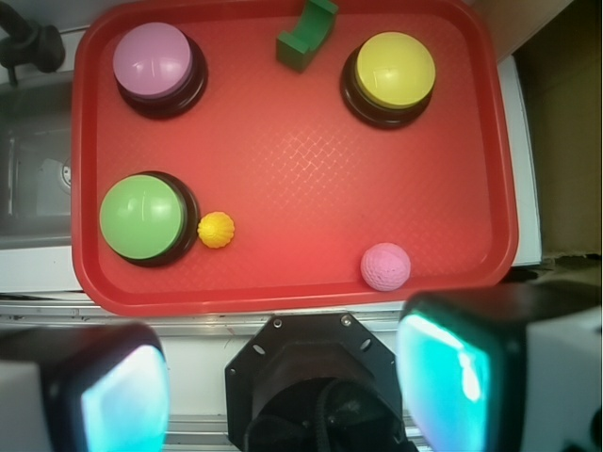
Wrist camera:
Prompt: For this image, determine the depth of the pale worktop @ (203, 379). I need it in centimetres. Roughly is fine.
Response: 29

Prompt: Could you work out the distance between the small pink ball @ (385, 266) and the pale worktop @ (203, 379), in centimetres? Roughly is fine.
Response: 20

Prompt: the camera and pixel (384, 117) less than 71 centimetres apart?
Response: yes

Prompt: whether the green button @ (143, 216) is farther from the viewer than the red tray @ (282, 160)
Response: no

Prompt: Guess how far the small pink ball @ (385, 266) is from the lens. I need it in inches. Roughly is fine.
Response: 10

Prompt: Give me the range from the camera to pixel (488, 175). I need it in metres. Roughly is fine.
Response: 0.30

